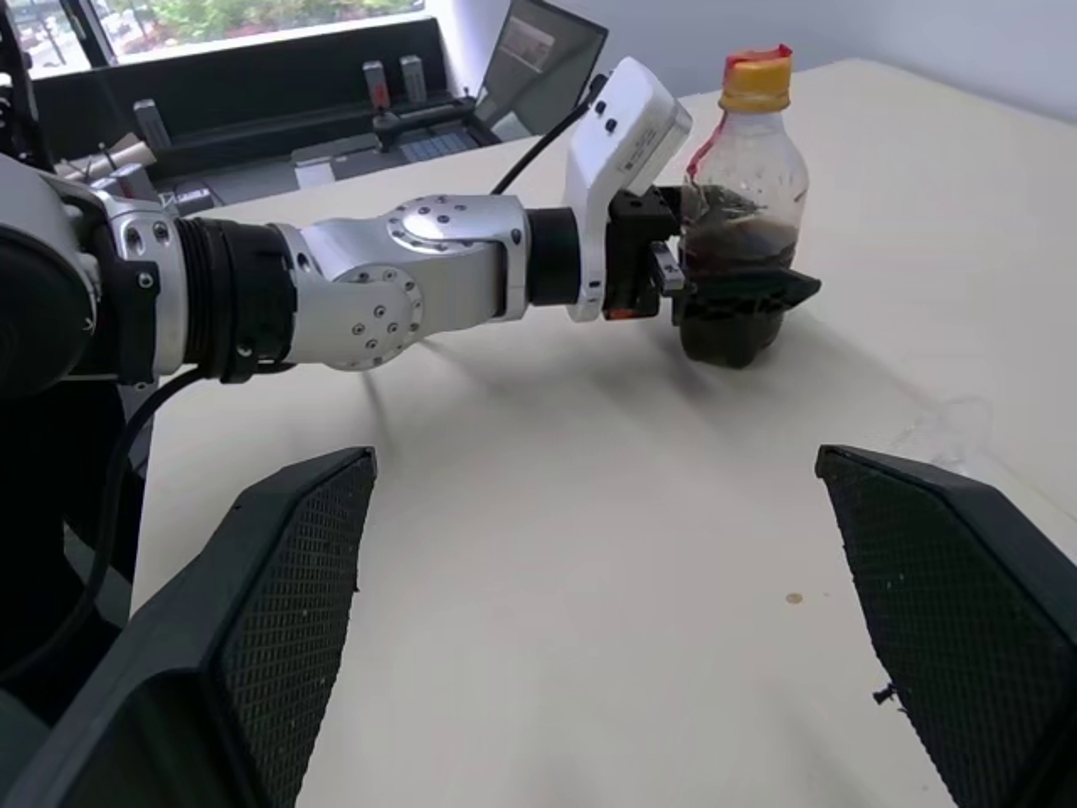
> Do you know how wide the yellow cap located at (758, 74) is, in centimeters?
Around 3.0 cm
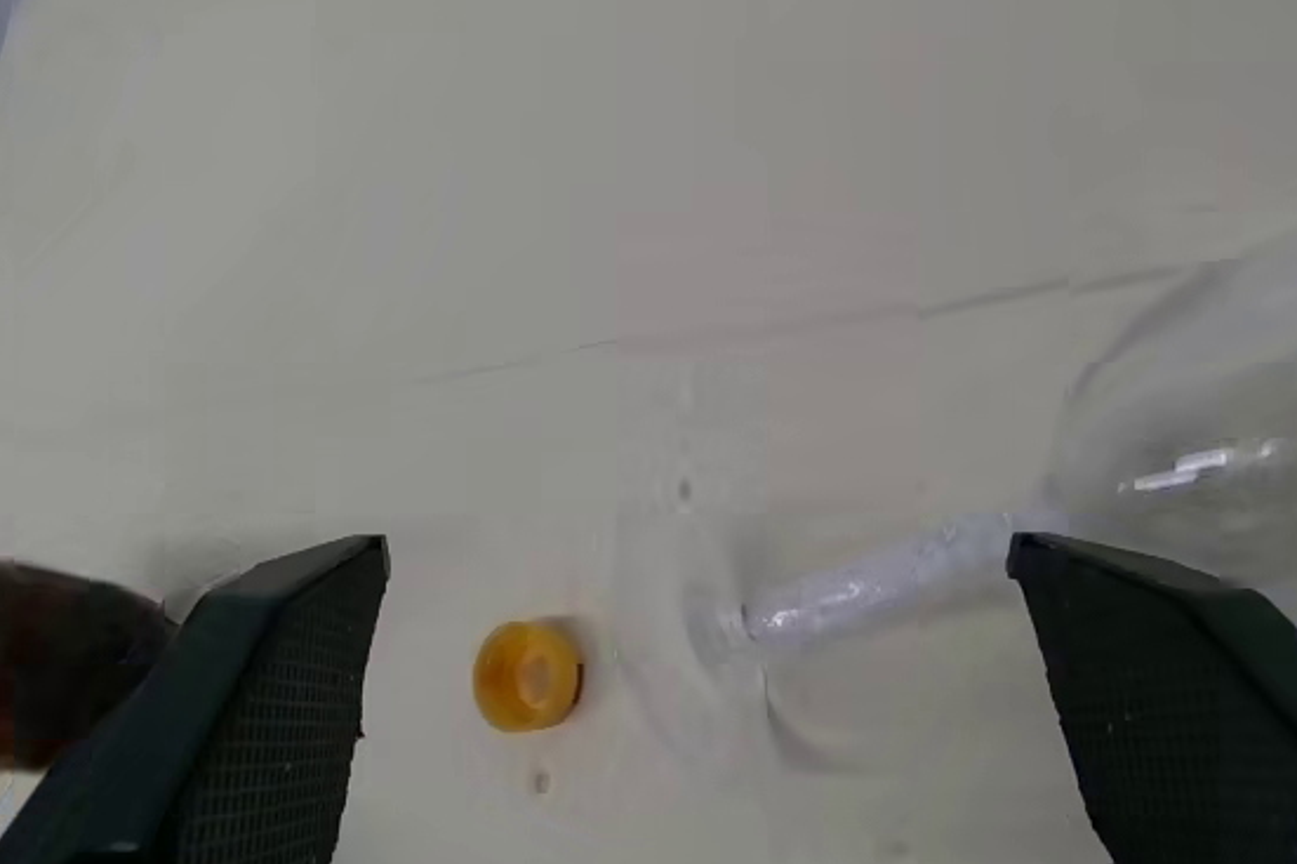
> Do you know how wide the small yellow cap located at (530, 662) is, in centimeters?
Around 2.9 cm
